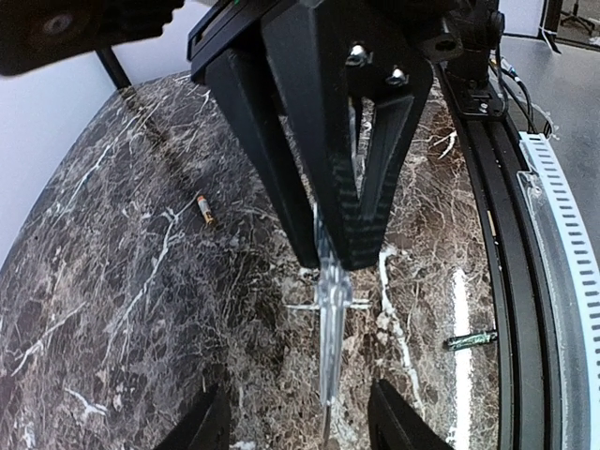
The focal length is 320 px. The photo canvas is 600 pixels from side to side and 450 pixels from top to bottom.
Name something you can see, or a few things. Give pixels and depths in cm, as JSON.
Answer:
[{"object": "dark green cylinder", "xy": [469, 340], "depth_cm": 21.1}]

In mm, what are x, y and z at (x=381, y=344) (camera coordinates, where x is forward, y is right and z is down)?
(236, 70, 93)

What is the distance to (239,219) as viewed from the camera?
33.8 centimetres

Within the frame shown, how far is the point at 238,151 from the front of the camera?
404mm

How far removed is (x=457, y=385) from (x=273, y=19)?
25.4 centimetres

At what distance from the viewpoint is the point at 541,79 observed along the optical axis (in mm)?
378

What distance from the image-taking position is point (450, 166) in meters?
0.319

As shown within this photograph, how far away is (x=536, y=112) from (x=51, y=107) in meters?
0.883

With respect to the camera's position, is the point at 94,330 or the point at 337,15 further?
the point at 94,330

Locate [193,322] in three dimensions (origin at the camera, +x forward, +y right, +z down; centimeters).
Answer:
(28.0, -9.1, 9.0)

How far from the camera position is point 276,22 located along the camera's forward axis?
0.240ft

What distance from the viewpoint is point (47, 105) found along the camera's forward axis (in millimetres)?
513

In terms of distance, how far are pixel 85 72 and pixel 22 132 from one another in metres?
0.237

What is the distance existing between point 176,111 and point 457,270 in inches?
19.31

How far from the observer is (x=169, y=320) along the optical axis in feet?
0.940

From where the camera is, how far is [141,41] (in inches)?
24.99

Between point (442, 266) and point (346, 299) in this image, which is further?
point (442, 266)

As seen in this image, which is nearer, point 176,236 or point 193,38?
point 193,38
